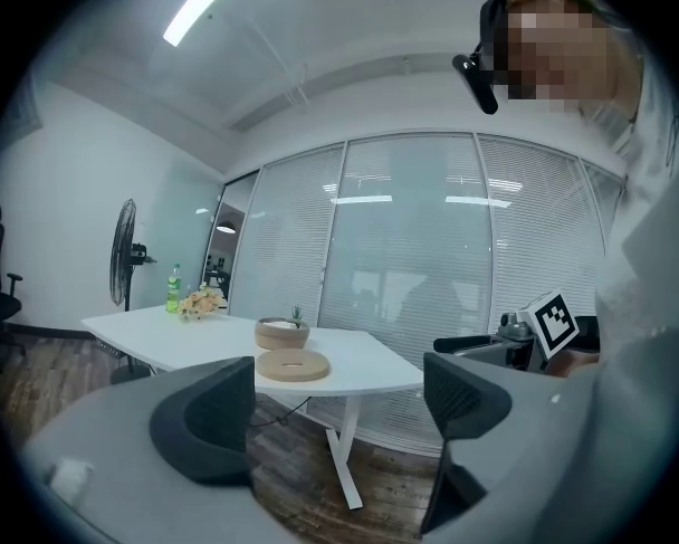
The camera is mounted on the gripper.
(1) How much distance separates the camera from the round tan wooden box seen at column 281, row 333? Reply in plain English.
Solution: Its depth is about 0.55 meters.
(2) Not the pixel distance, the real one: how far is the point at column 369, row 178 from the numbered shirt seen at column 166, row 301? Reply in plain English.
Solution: I can't spot any numbered shirt.
